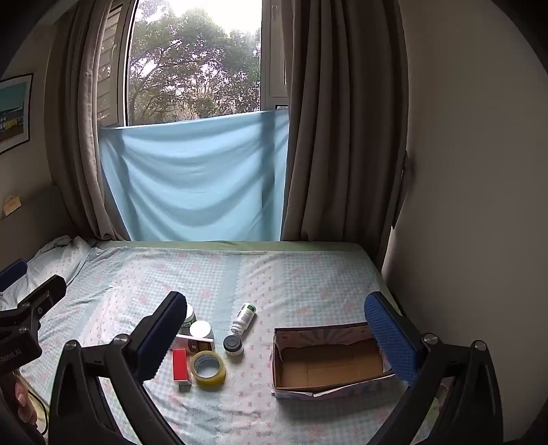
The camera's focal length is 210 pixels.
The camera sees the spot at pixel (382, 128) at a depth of 29.7 in.
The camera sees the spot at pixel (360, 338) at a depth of 20.9 in.
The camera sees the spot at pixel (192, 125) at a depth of 37.5 in.
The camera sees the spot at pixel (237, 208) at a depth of 47.0 in.
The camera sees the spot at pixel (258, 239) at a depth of 51.0 in.
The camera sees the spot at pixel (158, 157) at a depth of 40.2 in.
